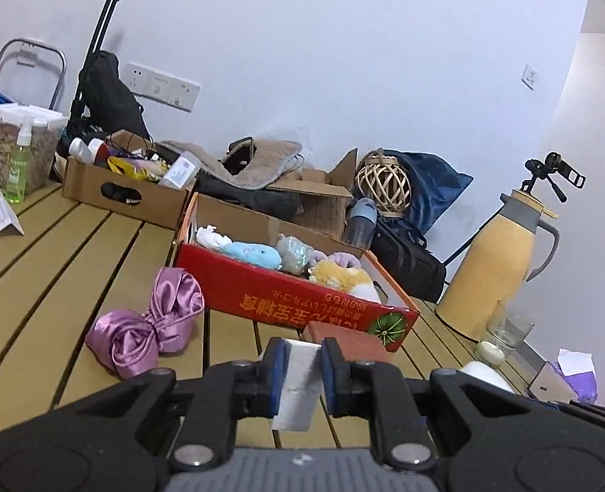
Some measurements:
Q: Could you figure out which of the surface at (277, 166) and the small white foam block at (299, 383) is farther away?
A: That's the surface at (277, 166).
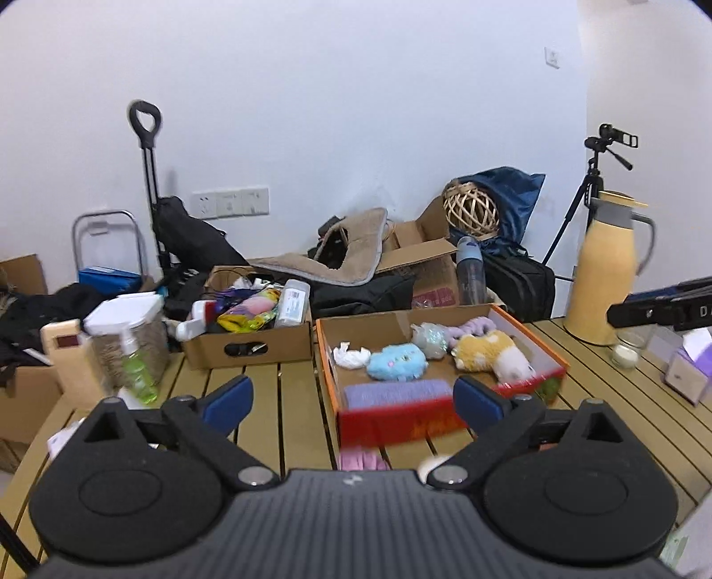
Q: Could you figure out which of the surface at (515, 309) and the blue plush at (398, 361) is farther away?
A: That's the surface at (515, 309).
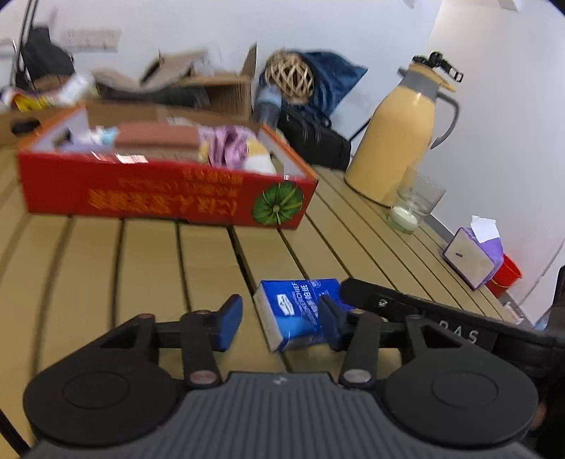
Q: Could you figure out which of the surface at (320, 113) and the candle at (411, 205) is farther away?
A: That's the surface at (320, 113).
